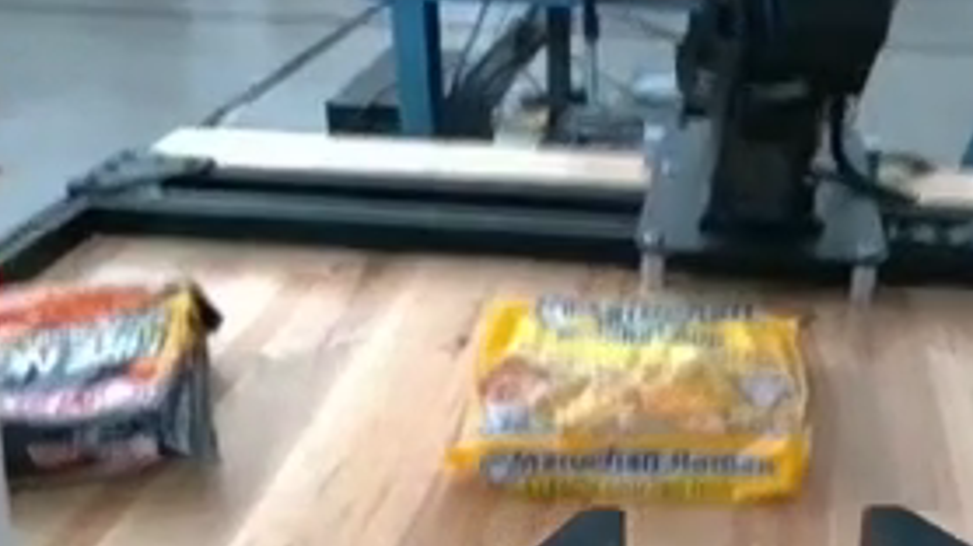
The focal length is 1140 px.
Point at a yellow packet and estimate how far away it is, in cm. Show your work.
Position in the image: (642, 397)
Edges: (475, 396), (808, 406)
Apparent size = sqrt((808 - 475)^2 + (406 - 396)^2) = 333 px
True size ≈ 12.5 cm
Distance = focal length * true size / apparent size = 1140 * 12.5 / 333 = 42.8 cm
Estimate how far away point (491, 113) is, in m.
2.138
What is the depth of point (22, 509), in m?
0.403
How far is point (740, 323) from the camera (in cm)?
48.4
